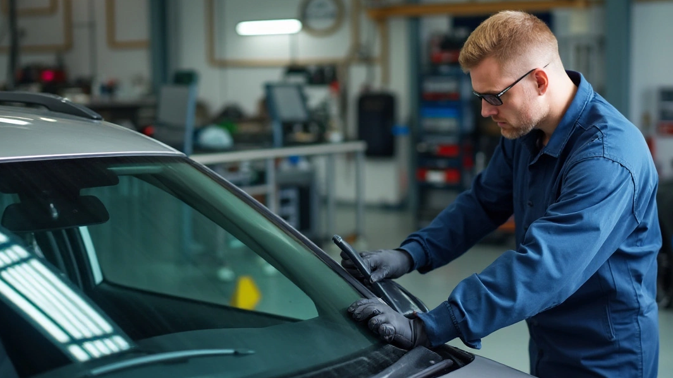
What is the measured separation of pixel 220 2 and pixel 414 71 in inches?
124

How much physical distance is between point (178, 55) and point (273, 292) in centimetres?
938

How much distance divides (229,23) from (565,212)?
30.7ft

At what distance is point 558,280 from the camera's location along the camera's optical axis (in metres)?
1.48

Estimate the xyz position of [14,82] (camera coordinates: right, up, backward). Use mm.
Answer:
(-4080, 1347, -10155)

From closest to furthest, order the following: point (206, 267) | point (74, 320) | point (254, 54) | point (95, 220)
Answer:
point (74, 320), point (95, 220), point (206, 267), point (254, 54)

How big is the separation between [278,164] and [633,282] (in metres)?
5.58

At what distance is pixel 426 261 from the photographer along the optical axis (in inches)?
76.1

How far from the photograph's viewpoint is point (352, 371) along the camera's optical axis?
1.35 meters

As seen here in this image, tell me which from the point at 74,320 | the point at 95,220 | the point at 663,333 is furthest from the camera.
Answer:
the point at 663,333

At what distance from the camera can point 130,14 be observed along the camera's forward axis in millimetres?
11275

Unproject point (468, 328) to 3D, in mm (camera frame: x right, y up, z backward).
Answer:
(241, -254, -1455)

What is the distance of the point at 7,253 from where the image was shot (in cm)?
138

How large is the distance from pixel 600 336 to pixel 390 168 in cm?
763

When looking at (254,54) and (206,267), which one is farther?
(254,54)

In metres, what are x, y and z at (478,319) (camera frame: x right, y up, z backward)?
(0.26, -0.24, -1.46)

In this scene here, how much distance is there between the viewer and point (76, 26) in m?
11.9

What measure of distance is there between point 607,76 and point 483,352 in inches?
179

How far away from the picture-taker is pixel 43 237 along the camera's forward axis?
152cm

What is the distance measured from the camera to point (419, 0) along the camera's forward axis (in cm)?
875

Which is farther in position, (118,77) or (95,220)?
(118,77)

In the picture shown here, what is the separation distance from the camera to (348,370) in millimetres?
1350

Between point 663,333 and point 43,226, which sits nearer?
point 43,226
